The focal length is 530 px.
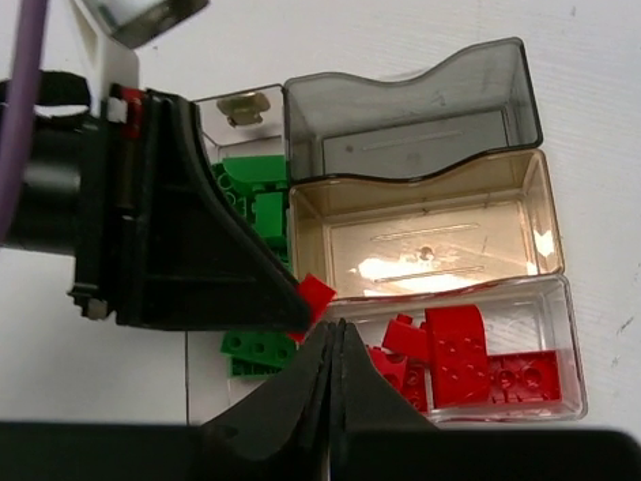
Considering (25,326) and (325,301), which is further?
(25,326)

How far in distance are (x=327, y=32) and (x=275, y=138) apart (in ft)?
0.33

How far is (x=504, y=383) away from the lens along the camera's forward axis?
32.2cm

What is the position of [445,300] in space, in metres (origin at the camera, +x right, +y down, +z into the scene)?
(0.080, 0.038, 0.335)

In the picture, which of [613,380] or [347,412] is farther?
[613,380]

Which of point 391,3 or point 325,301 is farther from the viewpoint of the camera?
point 391,3

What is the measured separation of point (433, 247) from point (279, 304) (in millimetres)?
167

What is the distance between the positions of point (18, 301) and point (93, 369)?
0.10m

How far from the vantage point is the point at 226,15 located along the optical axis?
1.584 ft

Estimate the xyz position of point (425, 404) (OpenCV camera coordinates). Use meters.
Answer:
(0.067, 0.104, 0.330)

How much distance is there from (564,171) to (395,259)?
13.6 cm

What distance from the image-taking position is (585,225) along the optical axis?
1.176ft

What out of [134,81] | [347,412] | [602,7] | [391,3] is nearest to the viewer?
[347,412]

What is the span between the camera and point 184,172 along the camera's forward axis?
0.23 m

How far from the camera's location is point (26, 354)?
44.3 cm

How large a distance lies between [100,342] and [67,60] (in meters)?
0.27

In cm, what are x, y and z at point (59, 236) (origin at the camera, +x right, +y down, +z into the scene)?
(-10.9, -0.1, 23.1)

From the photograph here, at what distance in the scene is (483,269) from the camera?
367mm

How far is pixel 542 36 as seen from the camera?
0.41 metres

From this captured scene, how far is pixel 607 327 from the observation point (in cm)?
33.7

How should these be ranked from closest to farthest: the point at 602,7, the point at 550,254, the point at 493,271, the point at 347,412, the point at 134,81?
the point at 347,412 → the point at 134,81 → the point at 550,254 → the point at 493,271 → the point at 602,7

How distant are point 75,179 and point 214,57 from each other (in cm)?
28.4

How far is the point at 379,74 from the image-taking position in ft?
1.41
